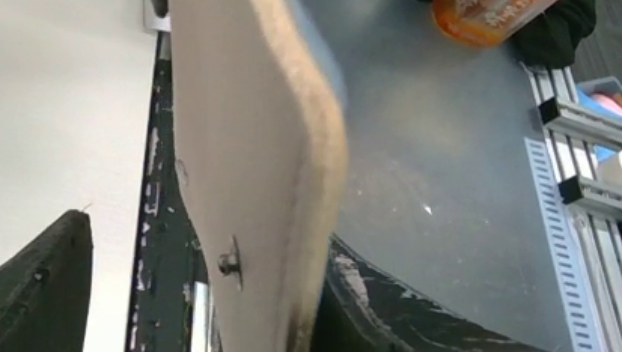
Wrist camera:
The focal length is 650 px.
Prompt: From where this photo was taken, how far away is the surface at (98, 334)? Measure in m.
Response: Maybe 0.461 m.

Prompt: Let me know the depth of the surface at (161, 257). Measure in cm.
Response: That's 51.3 cm.

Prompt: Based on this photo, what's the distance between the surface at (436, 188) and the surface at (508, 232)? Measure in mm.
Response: Best guess: 96 mm.

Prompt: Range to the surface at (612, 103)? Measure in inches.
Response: Around 91.8 in.

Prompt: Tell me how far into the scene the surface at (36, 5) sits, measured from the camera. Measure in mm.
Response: That's 544 mm.

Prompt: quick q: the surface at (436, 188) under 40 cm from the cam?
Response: No.

